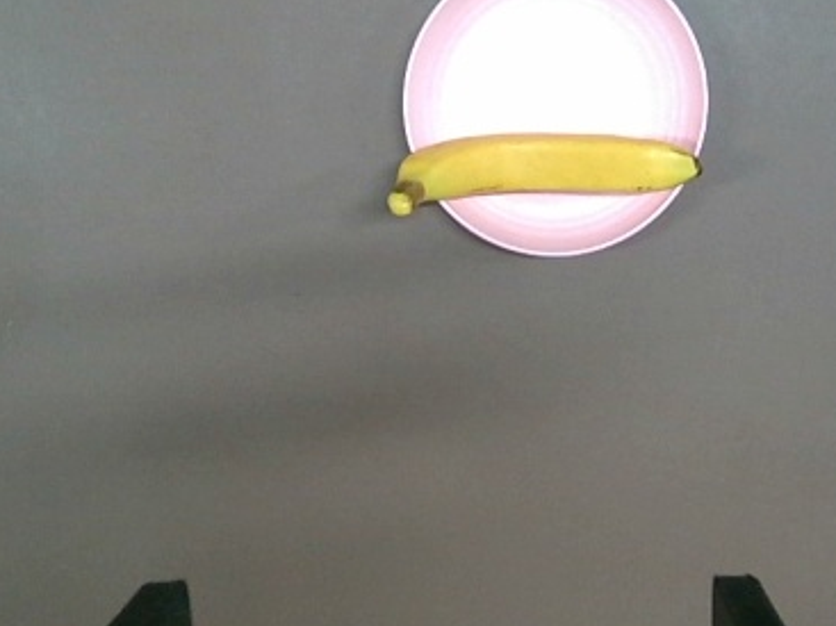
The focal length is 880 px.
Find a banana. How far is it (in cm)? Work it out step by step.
Position in the image: (518, 160)
Edges: (397, 180), (687, 152)
Apparent span = sqrt((687 - 397)^2 + (180 - 152)^2) = 291 px
Physical span: about 18.6 cm
Depth = focal length * physical span / apparent span = 880 * 18.6 / 291 = 56.2 cm
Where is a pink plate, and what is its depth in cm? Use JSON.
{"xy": [554, 39], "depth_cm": 57.4}
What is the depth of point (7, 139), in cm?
60.1
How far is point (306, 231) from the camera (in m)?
0.609
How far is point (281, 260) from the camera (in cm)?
61.3
